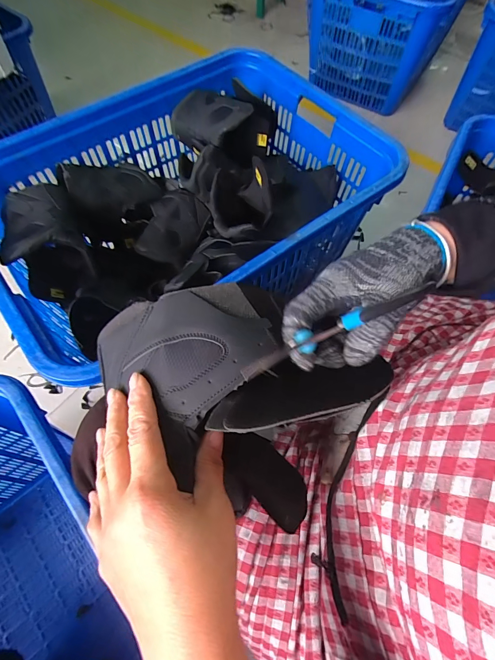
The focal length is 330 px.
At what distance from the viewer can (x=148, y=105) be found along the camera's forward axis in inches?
32.56

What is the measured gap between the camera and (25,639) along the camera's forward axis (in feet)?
2.136

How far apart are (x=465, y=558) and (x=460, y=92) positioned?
1.667m

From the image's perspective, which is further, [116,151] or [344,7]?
[344,7]

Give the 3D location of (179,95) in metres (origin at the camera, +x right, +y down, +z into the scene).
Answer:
(-0.175, -0.605, 0.854)

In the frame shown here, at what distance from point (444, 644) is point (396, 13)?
1.571 metres

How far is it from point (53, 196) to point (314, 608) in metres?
0.800

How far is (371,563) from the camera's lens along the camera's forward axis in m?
0.235

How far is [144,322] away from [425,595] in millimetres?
244

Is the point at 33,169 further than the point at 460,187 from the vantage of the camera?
No

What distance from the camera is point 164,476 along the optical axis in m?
0.209

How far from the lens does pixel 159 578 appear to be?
18.1cm

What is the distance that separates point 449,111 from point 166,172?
1.187 m

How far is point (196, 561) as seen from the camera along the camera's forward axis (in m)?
0.183

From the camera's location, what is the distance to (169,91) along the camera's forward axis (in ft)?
2.758

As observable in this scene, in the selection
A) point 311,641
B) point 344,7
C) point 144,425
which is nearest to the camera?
point 144,425

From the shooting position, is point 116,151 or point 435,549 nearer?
point 435,549

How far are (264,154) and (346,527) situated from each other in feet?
2.937

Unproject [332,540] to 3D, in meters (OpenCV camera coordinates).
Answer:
(0.068, 0.169, 0.266)

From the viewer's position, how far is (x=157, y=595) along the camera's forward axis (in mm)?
179

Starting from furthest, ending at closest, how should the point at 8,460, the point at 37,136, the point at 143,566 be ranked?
the point at 37,136 > the point at 8,460 > the point at 143,566

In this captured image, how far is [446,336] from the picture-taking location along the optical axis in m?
0.403

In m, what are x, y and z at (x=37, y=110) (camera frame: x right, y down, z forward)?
(-0.681, -0.709, 1.073)
